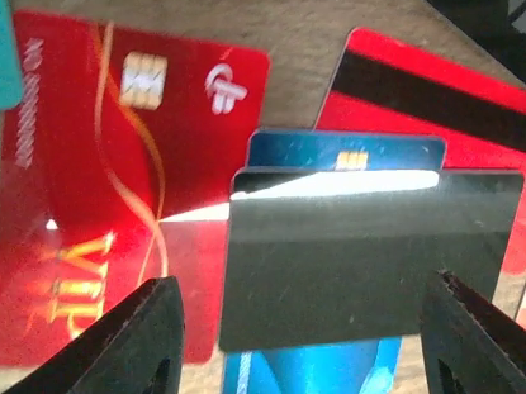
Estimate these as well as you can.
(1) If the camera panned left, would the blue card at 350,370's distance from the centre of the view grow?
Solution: yes
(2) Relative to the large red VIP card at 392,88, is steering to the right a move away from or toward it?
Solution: toward
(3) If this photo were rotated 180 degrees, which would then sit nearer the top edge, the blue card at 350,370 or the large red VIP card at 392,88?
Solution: the blue card
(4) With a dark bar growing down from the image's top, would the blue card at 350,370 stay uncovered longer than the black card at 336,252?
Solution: yes
